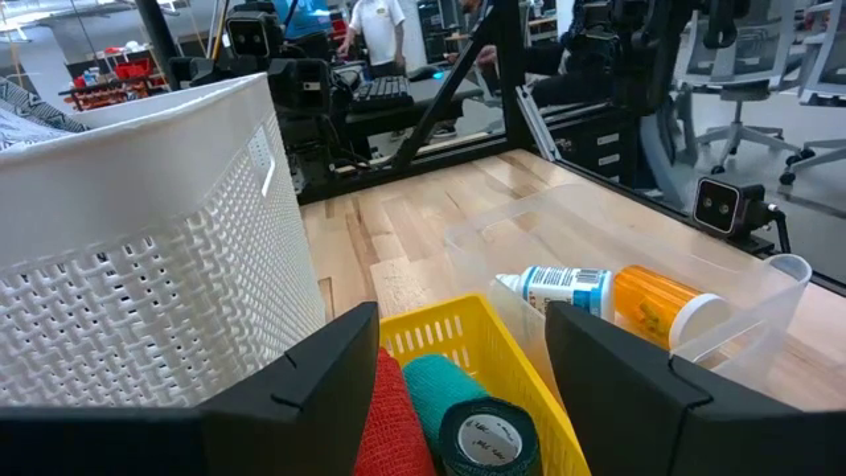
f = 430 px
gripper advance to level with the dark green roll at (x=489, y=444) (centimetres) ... 6.4
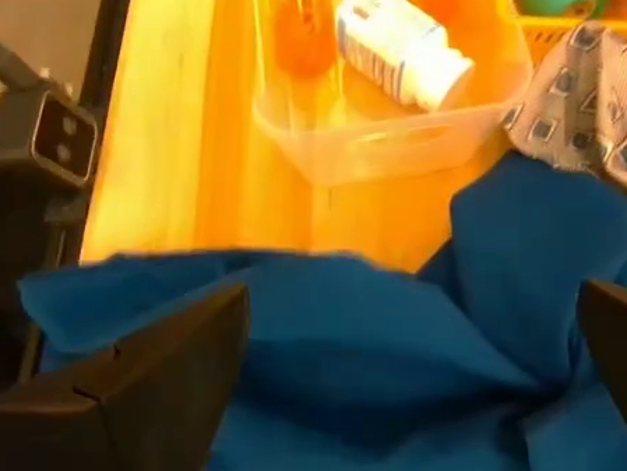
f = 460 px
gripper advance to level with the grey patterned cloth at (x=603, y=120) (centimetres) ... 13.9
